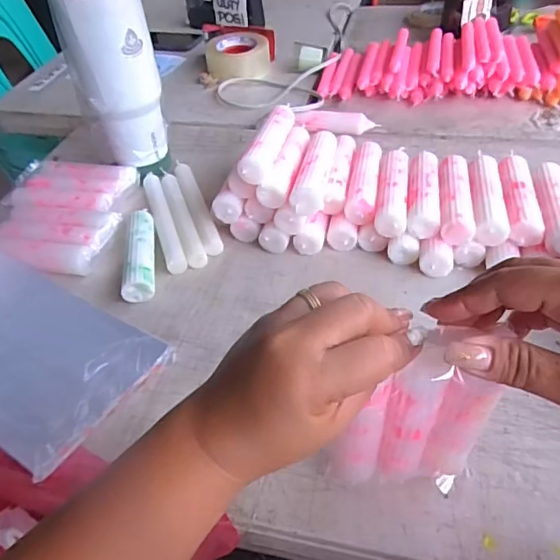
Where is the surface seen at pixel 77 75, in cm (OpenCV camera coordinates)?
(-24.6, -24.8, 62.7)

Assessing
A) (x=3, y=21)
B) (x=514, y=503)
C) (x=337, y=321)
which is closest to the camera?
(x=337, y=321)

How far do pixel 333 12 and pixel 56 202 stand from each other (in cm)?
85.8

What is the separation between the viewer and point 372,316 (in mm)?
239

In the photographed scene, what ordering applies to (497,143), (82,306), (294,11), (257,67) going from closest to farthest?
(82,306) → (497,143) → (257,67) → (294,11)

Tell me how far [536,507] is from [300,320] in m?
0.26

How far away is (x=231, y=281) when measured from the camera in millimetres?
560

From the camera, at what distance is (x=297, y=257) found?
585mm

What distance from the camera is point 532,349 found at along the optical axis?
0.726 ft

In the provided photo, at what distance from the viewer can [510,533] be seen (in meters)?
0.36

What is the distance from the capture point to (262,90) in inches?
36.74

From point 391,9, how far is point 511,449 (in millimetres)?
1059

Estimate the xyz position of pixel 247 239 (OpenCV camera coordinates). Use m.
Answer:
(-0.038, -0.048, 0.614)

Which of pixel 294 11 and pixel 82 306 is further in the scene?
pixel 294 11

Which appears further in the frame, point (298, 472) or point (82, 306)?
point (82, 306)

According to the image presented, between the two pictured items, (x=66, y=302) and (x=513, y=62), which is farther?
(x=513, y=62)

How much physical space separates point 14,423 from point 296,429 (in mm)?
318

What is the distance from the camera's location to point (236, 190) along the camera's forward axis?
23.01 inches

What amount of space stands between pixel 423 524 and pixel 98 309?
370 mm

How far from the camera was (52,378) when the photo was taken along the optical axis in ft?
1.55

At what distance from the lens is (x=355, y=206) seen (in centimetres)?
55.9

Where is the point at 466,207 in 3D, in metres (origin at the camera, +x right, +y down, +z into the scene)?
(0.193, -0.075, 0.536)

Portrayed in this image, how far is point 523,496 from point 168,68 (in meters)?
0.94
